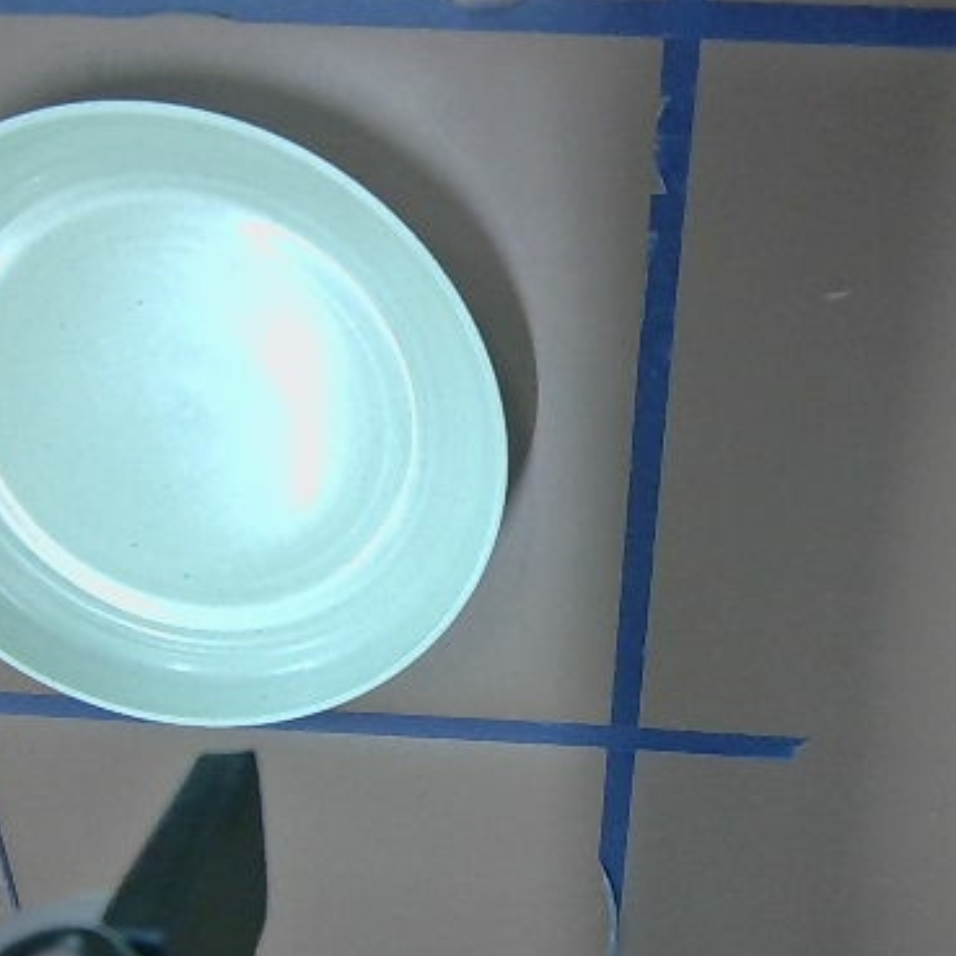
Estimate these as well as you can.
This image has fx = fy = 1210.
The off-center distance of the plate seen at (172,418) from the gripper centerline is 12.7 cm left.
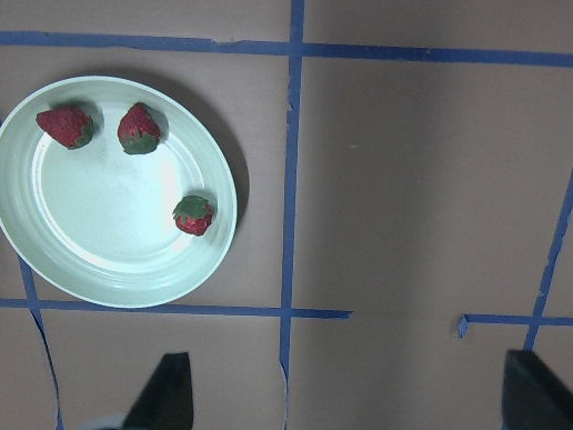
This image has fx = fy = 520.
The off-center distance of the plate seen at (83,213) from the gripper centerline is 20.8 cm left.
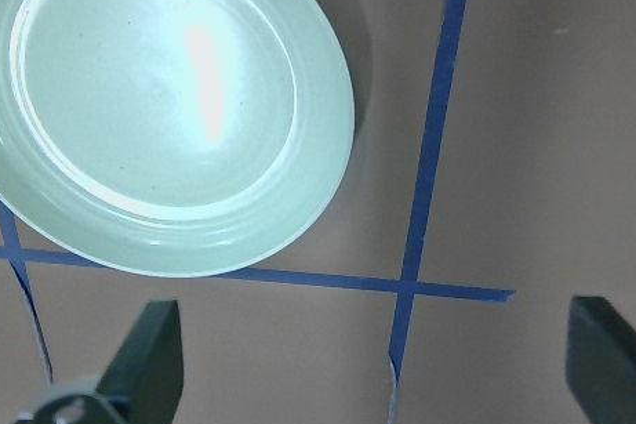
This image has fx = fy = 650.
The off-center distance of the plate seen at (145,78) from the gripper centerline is 10.4 cm left.
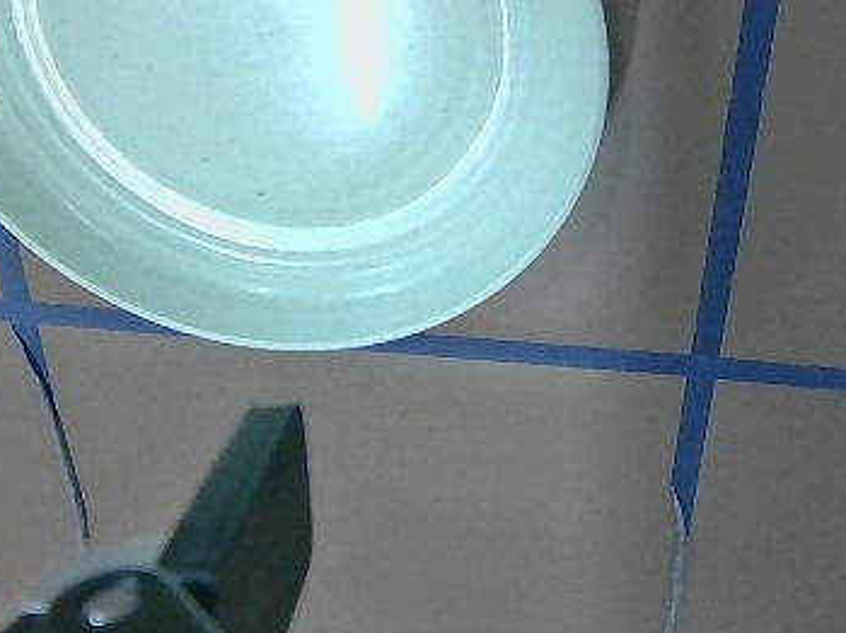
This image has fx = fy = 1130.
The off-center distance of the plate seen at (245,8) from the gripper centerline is 10.5 cm left.
